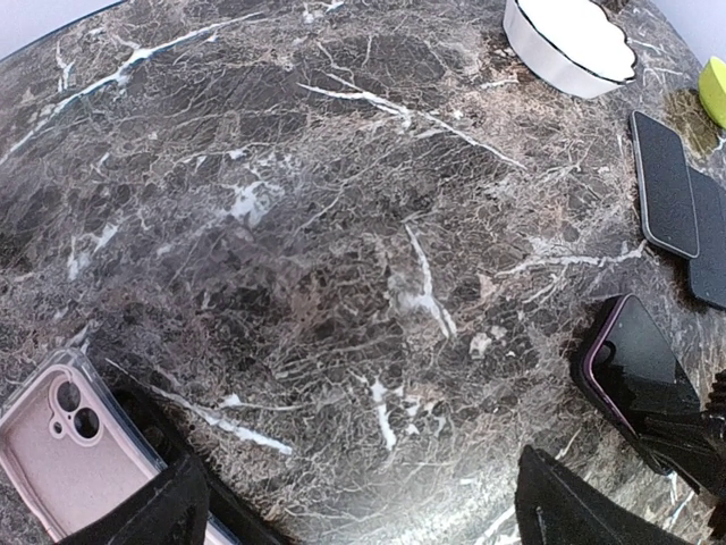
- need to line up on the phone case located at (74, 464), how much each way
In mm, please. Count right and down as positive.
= -145, +61
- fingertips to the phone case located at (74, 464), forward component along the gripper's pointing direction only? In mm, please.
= 31
